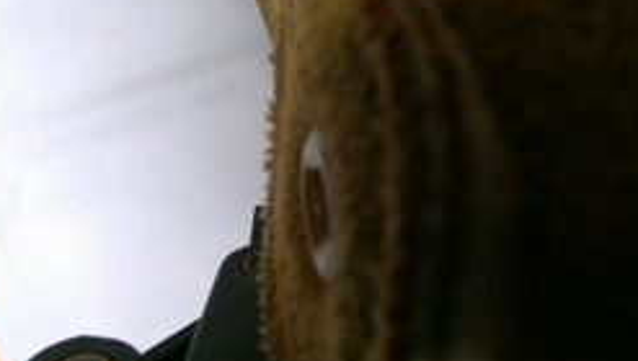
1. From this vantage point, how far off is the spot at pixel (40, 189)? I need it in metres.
0.18 m
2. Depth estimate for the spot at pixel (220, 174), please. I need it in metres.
0.18 m
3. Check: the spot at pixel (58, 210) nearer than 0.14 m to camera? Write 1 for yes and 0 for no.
0
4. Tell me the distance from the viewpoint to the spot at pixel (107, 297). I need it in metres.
0.19 m
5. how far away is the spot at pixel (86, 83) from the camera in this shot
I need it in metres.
0.17 m
